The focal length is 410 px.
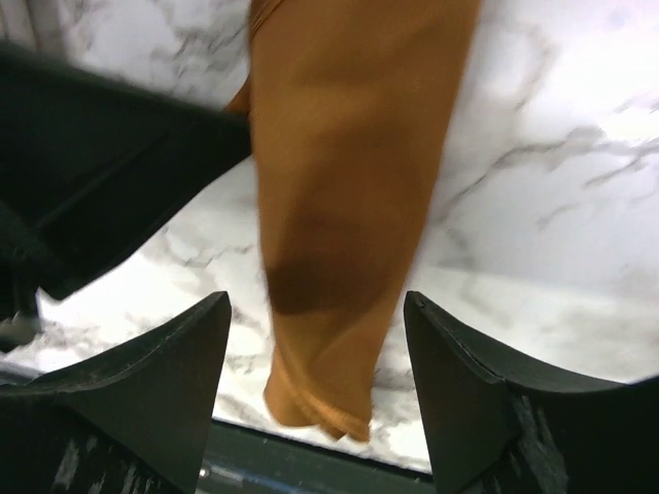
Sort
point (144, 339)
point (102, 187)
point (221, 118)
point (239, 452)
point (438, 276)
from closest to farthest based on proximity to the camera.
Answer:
point (144, 339) < point (102, 187) < point (221, 118) < point (438, 276) < point (239, 452)

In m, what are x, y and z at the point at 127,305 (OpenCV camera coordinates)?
(-0.139, 0.038, 0.273)

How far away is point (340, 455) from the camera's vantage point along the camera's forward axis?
10.80 inches

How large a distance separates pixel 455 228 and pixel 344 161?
0.182ft

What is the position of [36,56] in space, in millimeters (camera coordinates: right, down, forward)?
(-78, -51, 105)

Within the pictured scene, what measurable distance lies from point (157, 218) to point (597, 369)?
0.178 metres

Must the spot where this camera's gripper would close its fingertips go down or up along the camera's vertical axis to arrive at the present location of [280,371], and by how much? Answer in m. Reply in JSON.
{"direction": "down", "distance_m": 0.036}

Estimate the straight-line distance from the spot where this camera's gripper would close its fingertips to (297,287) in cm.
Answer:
0.9

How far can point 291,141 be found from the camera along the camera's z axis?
0.394ft

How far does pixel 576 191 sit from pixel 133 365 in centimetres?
13.4

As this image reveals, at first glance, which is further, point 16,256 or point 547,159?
point 547,159

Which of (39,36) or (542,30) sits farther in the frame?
(39,36)

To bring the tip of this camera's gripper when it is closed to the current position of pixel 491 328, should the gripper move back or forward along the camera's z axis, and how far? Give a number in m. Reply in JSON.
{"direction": "forward", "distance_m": 0.021}

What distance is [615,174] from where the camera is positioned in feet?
0.398

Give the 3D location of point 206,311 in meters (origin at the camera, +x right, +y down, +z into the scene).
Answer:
(-0.039, 0.019, 0.125)

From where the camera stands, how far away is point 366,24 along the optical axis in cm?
10.2

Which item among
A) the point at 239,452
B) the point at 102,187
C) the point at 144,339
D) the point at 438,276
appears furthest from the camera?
the point at 239,452

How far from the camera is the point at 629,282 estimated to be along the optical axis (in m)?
0.137

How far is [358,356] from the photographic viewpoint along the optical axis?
0.578 feet

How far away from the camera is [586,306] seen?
0.148 meters

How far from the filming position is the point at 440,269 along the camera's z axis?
0.164m

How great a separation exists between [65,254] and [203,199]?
0.083 meters

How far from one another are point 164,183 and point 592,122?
0.135 metres

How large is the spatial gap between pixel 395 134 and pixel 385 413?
0.169 metres

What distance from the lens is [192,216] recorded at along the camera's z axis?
0.662 ft

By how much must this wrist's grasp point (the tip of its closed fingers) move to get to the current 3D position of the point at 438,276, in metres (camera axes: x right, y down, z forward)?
(0.049, -0.009, 0.017)

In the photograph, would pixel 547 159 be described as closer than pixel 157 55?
Yes
